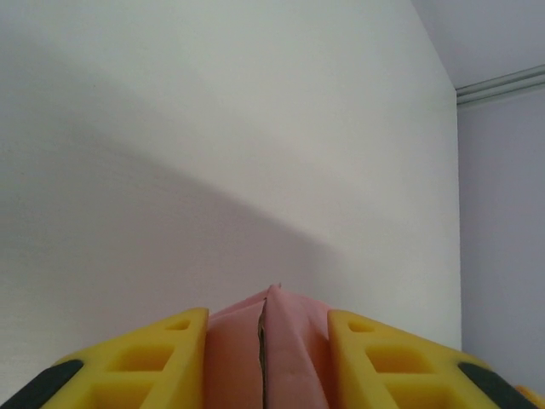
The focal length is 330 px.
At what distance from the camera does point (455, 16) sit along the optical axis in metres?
0.602

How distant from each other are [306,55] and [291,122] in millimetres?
66

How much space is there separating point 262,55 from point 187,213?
12.8 centimetres

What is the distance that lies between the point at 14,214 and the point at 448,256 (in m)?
0.598

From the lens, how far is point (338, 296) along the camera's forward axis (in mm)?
284

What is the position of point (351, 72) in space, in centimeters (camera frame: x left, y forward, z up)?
(-8.2, 33.3, 13.2)

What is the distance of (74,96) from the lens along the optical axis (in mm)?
139

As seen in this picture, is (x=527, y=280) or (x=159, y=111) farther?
(x=527, y=280)

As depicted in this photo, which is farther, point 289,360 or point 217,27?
point 217,27

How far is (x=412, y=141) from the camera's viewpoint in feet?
1.505

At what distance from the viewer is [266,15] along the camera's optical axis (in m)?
0.239

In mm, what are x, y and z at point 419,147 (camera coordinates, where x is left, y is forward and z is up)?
(-216, 480, 82)

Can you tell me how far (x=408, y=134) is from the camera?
1.473 feet

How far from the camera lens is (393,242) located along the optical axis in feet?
1.261

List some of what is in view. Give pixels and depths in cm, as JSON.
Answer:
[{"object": "box", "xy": [295, 342], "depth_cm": 7.7}]

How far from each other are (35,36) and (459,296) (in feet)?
2.228

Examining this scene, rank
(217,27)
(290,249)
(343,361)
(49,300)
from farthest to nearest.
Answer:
(290,249) → (217,27) → (49,300) → (343,361)

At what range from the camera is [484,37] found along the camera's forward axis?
638 millimetres
